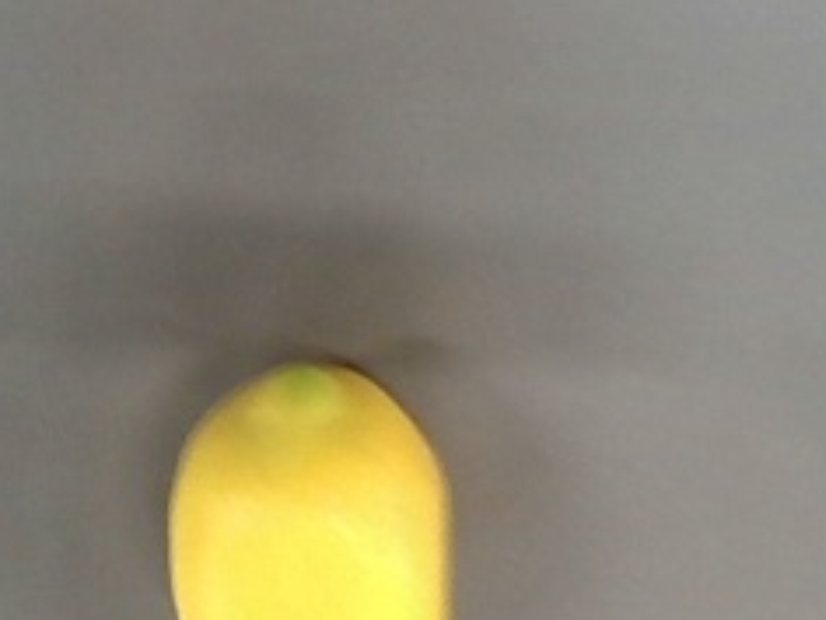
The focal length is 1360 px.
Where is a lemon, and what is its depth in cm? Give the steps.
Location: (309, 555)
Endpoints: (169, 556), (453, 556)
Apparent span = 453 - 169 = 284 px
Actual span ~ 6.2 cm
Depth = focal length * actual span / apparent span = 1360 * 6.2 / 284 = 29.7 cm
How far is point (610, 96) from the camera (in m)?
0.30
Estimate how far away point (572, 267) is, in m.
0.31
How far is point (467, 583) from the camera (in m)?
0.34
